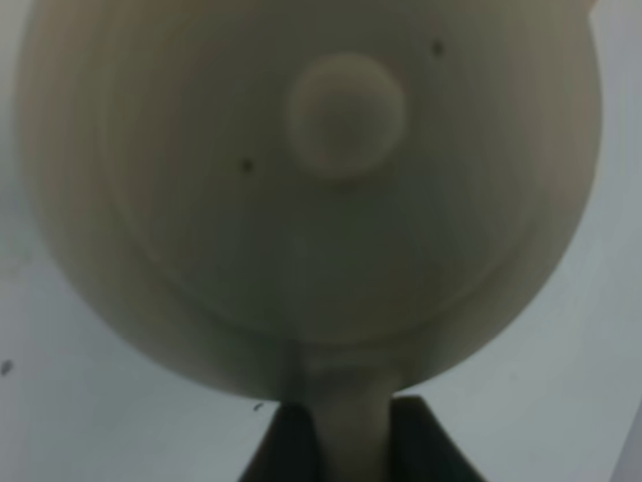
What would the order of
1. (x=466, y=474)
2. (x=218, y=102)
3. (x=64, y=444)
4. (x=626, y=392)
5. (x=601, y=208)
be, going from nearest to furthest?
(x=466, y=474) → (x=218, y=102) → (x=64, y=444) → (x=601, y=208) → (x=626, y=392)

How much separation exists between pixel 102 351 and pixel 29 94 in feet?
0.277

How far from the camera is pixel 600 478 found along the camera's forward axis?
52.4 centimetres

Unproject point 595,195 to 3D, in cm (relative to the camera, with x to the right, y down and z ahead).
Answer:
(11.6, -1.9, 33.1)

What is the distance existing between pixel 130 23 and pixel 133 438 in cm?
14.3

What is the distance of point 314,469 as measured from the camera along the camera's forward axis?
0.327ft

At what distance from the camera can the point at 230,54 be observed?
0.564ft

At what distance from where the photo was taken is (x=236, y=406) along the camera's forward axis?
0.277m

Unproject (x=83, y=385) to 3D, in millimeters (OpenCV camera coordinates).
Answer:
(-70, 43, 232)

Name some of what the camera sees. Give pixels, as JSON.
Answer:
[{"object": "pale tan round ceramic teapot", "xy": [317, 160]}]

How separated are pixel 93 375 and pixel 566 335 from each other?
0.797ft

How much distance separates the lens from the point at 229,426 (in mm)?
280

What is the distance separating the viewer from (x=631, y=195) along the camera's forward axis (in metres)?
0.348

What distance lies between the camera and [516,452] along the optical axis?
423 millimetres

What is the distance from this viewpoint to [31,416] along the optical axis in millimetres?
227

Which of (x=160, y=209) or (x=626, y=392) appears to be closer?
(x=160, y=209)

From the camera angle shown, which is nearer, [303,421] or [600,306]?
[303,421]

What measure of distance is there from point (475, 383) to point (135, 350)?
0.183 m
